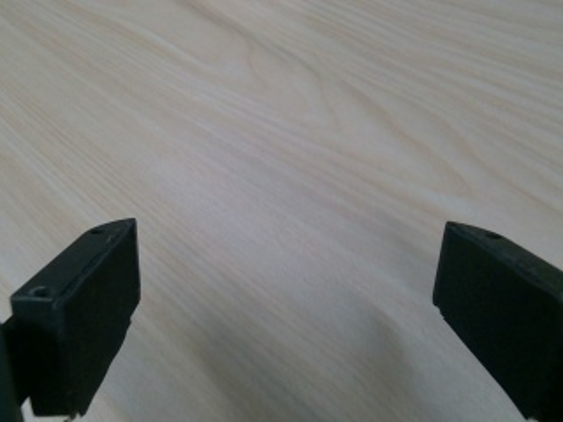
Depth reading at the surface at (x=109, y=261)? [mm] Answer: 75 millimeters
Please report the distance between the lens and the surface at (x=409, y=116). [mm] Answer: 169 millimeters
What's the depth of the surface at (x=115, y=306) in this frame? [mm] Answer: 77 millimeters
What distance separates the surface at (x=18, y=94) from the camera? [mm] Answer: 169 millimeters
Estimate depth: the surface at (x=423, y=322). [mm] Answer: 125 millimeters
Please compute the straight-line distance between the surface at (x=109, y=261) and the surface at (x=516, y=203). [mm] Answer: 142 millimeters
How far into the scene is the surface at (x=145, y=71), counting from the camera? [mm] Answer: 178 millimeters
